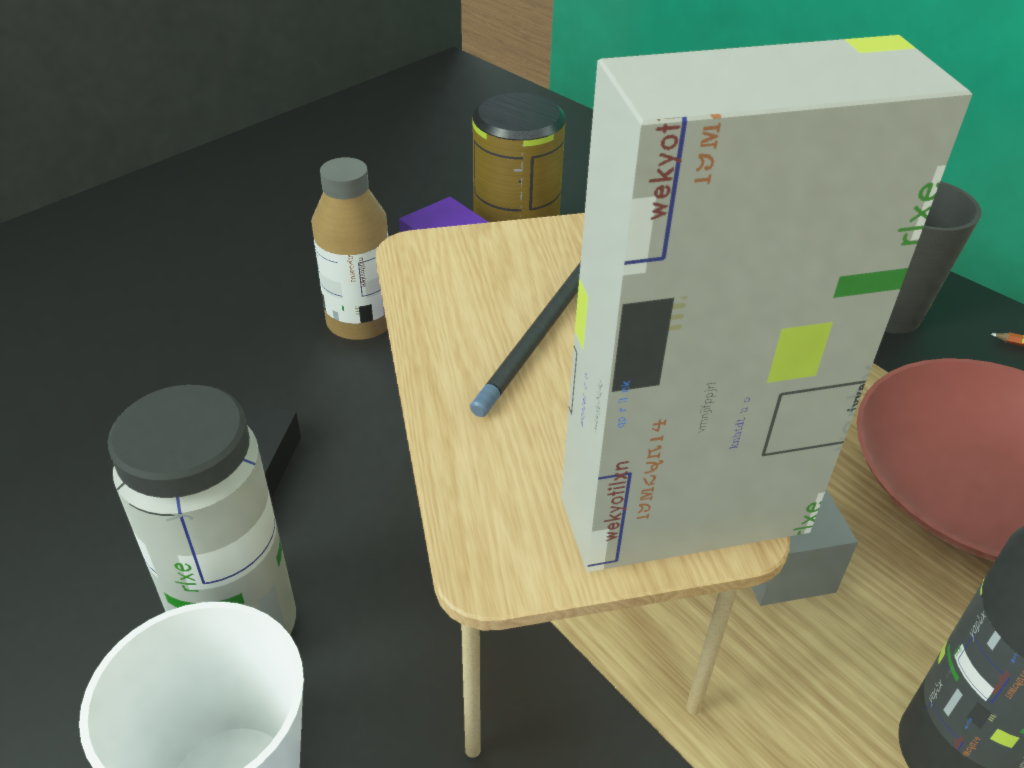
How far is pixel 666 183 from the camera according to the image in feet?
0.796

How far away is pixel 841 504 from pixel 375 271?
0.334 metres

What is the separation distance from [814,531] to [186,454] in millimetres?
315

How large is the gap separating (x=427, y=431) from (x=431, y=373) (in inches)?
1.45

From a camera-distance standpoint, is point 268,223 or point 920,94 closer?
point 920,94

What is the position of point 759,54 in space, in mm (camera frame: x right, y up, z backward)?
(67, 90, -259)

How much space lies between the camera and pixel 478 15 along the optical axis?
3.020m

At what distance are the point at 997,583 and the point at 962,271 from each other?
65.2cm

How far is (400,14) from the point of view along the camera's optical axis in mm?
965

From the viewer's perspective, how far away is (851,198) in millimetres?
260

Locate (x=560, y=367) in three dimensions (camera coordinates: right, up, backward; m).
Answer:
(0.022, 0.008, -0.437)

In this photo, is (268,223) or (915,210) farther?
(268,223)

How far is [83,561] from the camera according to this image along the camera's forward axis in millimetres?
531

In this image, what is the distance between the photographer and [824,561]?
1.639 feet

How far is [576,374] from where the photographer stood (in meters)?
0.326

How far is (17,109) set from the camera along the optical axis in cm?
73.9

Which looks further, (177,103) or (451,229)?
(177,103)
